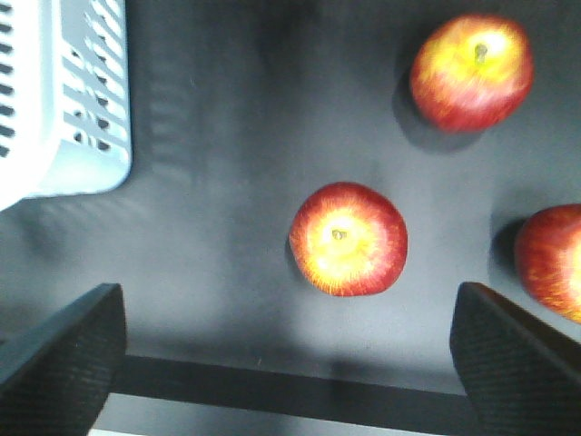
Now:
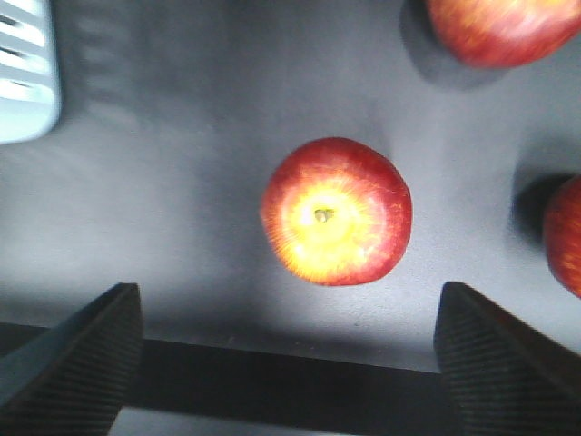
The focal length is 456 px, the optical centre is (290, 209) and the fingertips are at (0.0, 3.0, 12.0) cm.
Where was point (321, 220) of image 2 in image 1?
[337, 237]
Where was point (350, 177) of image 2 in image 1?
[358, 206]
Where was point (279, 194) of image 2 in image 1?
[304, 220]
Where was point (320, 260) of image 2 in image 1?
[337, 269]
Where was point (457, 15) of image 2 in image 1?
[430, 94]
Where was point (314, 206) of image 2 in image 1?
[332, 227]
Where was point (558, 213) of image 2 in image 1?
[523, 239]
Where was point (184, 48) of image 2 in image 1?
[229, 122]
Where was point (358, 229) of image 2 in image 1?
[365, 244]
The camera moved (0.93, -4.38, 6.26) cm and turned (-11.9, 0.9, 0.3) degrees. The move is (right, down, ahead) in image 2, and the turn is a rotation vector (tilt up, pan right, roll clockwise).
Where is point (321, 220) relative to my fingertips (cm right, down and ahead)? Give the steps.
In image 1: (337, 237)
Lens distortion: small
With the camera's turn undone = (337, 237) rotated by (11.9, -0.9, -0.3) degrees = (330, 142)
Disparity in y = 142 - 220 = -78 px
Pixels from centre = 142 - 209 = -67 px
Depth = (focal length * move down - pixels from centre * move ahead) / disparity = (456 * (-4.38) - (-67) * 6.26) / (-78) = (-1997.28 - (-419.42)) / (-78) = -1577.86 / (-78) = 20.2 cm
Right of the camera = (x - centre x) * depth / focal length = (321 - 290) * 20.2 / 456 = 1.4 cm
Down from the camera = (y - centre y) * depth / focal length = (220 - 209) * 20.2 / 456 = 0.5 cm
Offset = (right, down, depth) - fingertips = (1.4, 0.5, 20.2) - (0.0, 3.0, 12.0) = (1.4, -2.5, 8.2) cm
Is that point where the fingertips would close? no
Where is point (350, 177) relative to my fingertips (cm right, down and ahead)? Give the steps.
In image 1: (358, 206)
Lens distortion: small
With the camera's turn undone = (358, 206) rotated by (11.9, -0.9, -0.3) degrees = (352, 110)
Disparity in y = 110 - 177 = -67 px
Pixels from centre = 110 - 209 = -99 px
Depth = (focal length * move down - pixels from centre * move ahead) / disparity = (456 * (-4.38) - (-99) * 6.26) / (-67) = (-1997.28 - (-619.74)) / (-67) = -1377.54 / (-67) = 20.6 cm
Right of the camera = (x - centre x) * depth / focal length = (350 - 290) * 20.6 / 456 = 2.7 cm
Down from the camera = (y - centre y) * depth / focal length = (177 - 209) * 20.6 / 456 = -1.4 cm
Offset = (right, down, depth) - fingertips = (2.7, -1.4, 20.6) - (0.0, 3.0, 12.0) = (2.7, -4.4, 8.6) cm
Is that point where the fingertips would close? no
